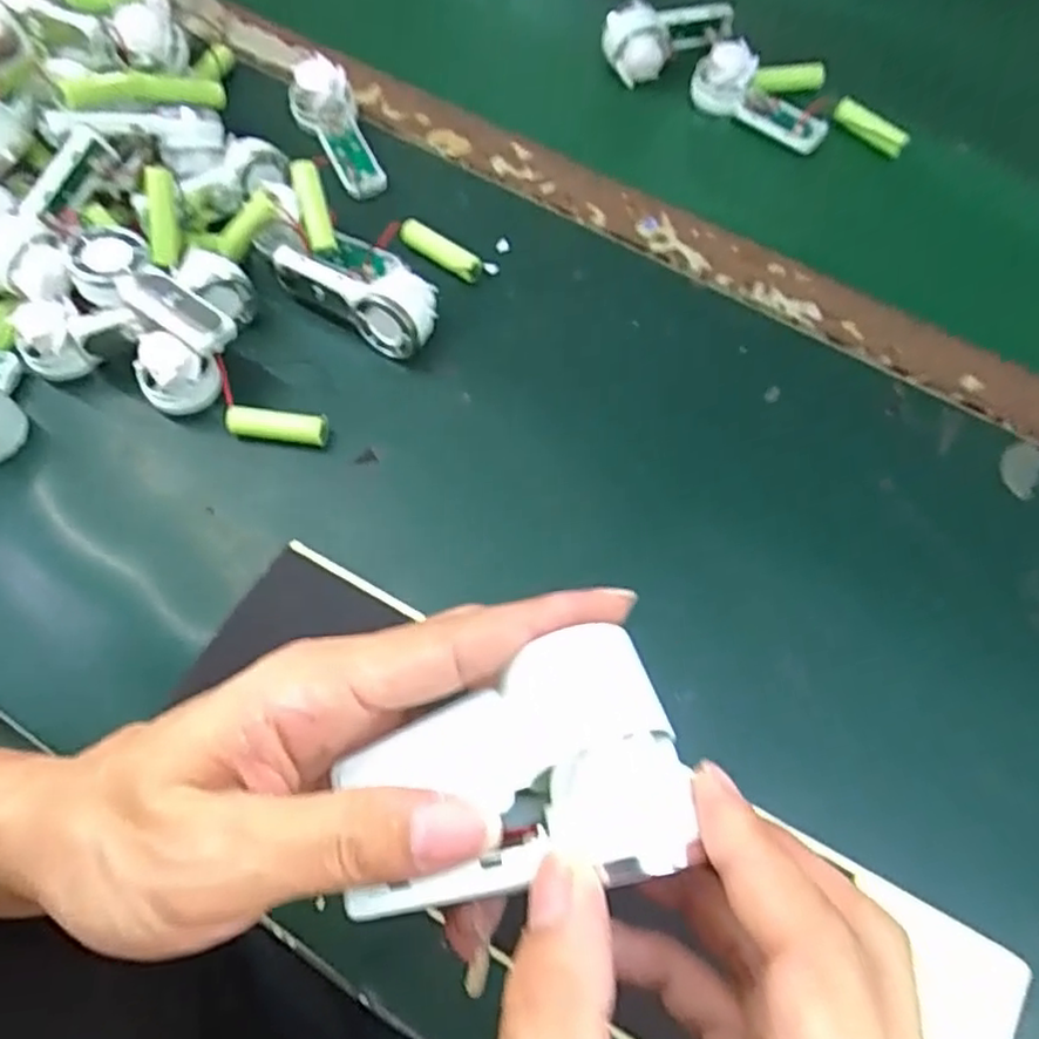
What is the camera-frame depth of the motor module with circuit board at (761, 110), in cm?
48.9
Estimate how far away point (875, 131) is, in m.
0.48
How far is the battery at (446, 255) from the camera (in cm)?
45.9
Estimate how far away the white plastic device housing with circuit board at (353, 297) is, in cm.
43.6
